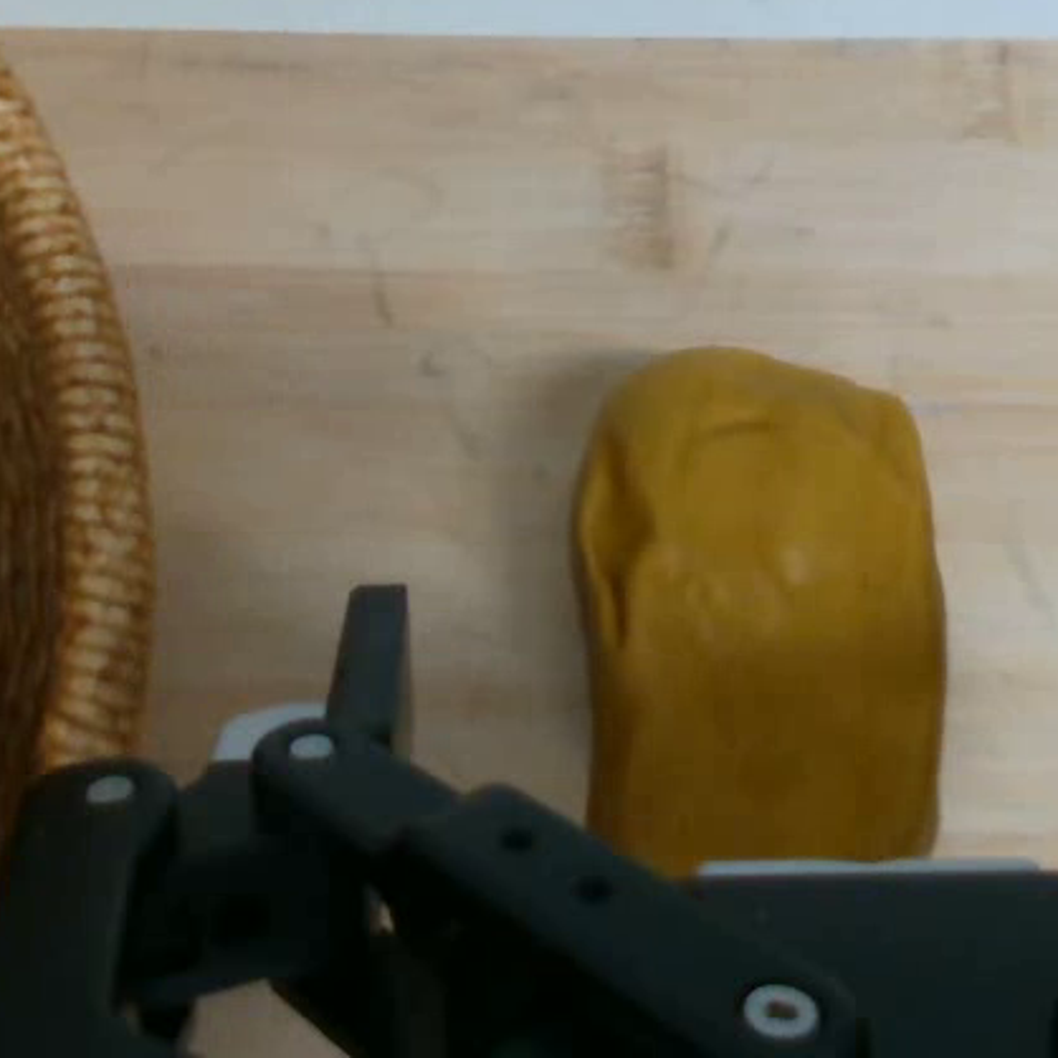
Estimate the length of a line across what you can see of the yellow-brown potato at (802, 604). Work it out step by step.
Real span ≈ 5.0 cm
Opposite edges: (585, 619), (941, 596)
Span in the image = √((941 − 585)² + (619 − 596)²) = 357 px
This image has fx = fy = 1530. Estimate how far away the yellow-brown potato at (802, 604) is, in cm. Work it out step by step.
Distance from the camera = focal length × real span ÷ span in the image = 1530 × 5.0 ÷ 357 = 21.4 cm
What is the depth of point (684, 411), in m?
0.223
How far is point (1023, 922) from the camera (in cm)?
11.1
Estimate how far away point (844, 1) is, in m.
0.305
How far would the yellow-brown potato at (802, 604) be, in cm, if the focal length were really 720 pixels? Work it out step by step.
Distance from the camera = focal length × real span ÷ span in the image = 720 × 5.0 ÷ 357 = 10.1 cm
